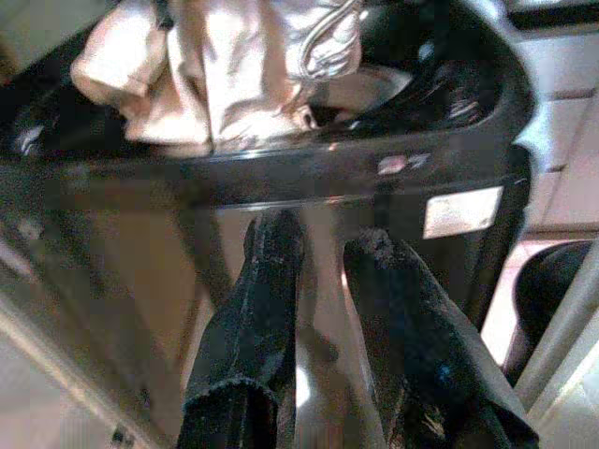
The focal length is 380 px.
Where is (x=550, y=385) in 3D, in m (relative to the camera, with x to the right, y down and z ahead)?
(0.260, 0.173, 0.394)

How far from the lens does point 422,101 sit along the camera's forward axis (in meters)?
0.329

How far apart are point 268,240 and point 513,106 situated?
26.7 cm

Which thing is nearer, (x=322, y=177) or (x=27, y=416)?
(x=322, y=177)

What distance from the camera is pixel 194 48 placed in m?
0.312

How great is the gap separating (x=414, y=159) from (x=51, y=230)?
35.8cm

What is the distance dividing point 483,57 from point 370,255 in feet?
0.995

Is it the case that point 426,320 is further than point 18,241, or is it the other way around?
point 18,241

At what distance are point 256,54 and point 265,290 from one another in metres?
0.287

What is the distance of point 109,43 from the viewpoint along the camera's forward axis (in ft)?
1.028

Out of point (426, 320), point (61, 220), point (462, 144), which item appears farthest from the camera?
point (61, 220)

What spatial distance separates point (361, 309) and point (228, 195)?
0.268 metres

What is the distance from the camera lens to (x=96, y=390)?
1.761 ft

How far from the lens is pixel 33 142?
381mm

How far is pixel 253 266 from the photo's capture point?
0.074m

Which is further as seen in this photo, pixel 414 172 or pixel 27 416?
pixel 27 416

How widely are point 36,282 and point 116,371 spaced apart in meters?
0.201

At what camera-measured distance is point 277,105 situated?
33.3 cm

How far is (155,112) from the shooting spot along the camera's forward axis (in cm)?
34.7

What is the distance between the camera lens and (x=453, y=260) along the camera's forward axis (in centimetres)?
36.0

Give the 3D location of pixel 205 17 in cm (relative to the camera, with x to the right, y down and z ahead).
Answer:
(-7.5, -16.0, 29.9)

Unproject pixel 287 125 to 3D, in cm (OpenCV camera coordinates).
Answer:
(-1.1, -8.3, 33.4)

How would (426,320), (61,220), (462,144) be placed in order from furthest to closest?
(61,220) > (462,144) > (426,320)
